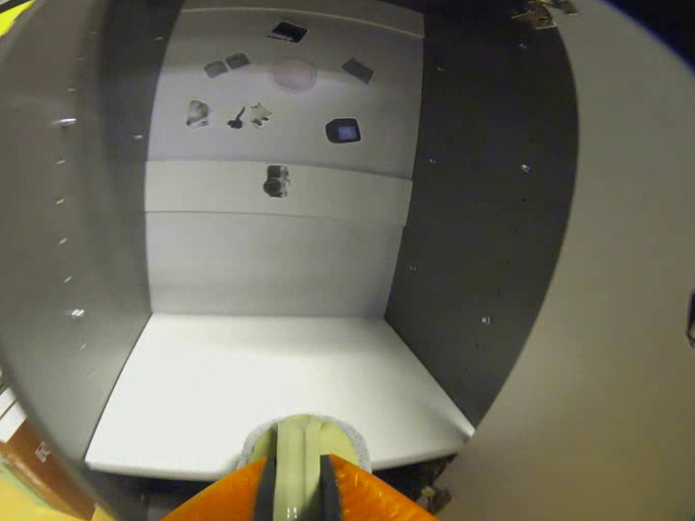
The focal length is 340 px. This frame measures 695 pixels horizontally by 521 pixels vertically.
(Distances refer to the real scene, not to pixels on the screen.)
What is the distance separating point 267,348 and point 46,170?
0.333 meters

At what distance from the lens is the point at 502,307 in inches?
10.98

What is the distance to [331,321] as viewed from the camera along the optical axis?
497mm

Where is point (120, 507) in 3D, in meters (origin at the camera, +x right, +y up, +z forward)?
(-0.207, -0.263, 0.168)

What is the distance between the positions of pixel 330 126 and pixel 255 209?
0.543 ft

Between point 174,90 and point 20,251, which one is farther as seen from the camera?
point 174,90

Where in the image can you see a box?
[15,444]

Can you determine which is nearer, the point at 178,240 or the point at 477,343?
the point at 477,343

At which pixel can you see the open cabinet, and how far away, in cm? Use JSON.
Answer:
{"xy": [51, 239], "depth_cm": 14.7}

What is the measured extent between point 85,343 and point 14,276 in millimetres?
117

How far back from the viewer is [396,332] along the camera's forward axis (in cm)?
49.0

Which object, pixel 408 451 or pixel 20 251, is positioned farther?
pixel 408 451

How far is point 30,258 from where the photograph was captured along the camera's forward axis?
0.403 ft

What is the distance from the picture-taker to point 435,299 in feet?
1.312

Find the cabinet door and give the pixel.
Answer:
(626, 342)

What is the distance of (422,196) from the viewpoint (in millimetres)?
442

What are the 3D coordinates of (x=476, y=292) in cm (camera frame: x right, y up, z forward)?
(13.6, -3.4, 32.3)

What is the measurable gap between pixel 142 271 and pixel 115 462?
27.8 cm

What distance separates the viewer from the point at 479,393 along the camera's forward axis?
0.931 ft

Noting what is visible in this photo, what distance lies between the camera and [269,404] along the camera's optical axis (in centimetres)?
27.8
